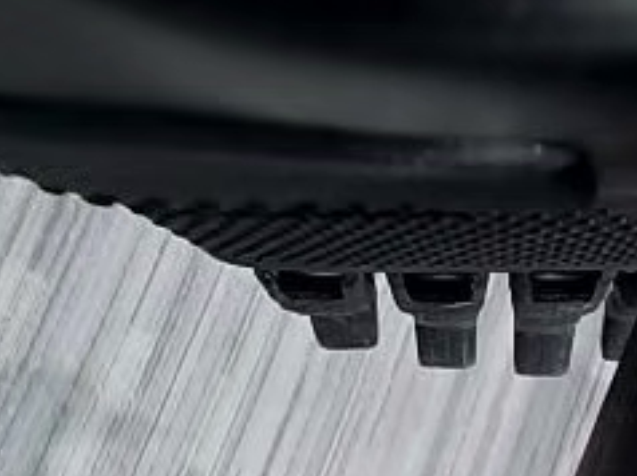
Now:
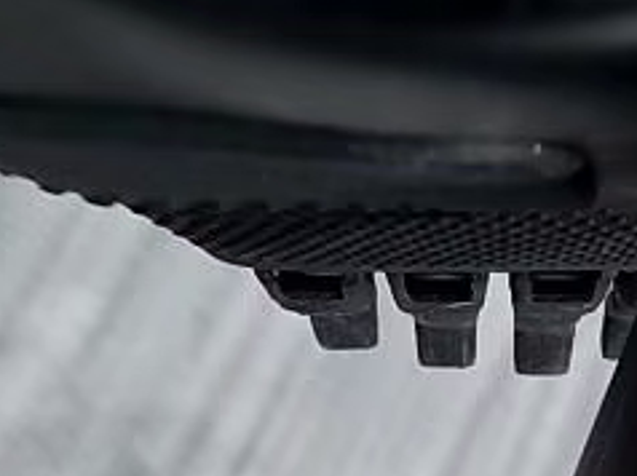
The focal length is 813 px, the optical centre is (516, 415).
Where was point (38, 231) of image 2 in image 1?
[98, 285]
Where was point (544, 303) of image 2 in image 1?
on the gripper
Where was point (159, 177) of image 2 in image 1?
on the gripper
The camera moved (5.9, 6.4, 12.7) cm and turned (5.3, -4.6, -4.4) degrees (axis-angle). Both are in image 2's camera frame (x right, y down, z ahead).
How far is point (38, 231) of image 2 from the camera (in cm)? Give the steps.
Match in image 1: (98, 285)
Lens distortion: small
Corrected for the turn = (98, 285) rotated by (-5.3, 4.6, 4.4) degrees = (189, 337)
Shift in x = 189 - 38 = 151 px
Pixels from centre = 189 - 516 = -327 px
Depth = (focal length * move right - pixels from centre * move ahead) / shift = (813 * 5.9 - (-327) * 12.7) / 151 = (4796.7 - (-4152.9)) / 151 = 8949.6 / 151 = 59.3 cm
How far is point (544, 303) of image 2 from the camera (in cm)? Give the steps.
Match in image 1: it moves with the camera, so can't triangulate
Depth by eye: about 16.3 cm
